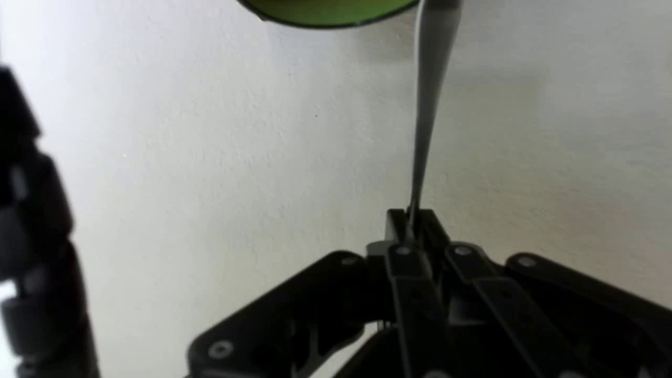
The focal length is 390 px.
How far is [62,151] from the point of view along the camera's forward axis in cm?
45.8

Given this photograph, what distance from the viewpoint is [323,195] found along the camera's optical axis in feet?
1.33

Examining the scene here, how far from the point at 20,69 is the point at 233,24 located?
271 mm

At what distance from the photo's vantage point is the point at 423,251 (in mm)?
130

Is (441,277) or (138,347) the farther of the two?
(138,347)

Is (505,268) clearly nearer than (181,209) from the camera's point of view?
Yes

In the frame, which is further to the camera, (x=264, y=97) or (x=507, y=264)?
(x=264, y=97)

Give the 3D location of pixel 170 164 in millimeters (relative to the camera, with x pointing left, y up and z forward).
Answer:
(189, 30, 435)

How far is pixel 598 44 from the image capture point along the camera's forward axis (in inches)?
13.87

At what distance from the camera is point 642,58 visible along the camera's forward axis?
34.8 centimetres

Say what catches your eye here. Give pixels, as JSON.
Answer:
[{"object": "fork", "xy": [427, 126]}]

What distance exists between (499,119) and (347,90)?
15.0cm

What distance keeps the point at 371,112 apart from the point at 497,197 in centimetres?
14.9

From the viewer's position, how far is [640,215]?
0.36 meters

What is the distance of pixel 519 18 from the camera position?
1.184ft

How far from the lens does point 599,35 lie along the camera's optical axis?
13.85 inches

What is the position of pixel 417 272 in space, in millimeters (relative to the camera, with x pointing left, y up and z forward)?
(-23, -24, 111)

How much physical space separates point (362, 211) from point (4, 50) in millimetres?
458
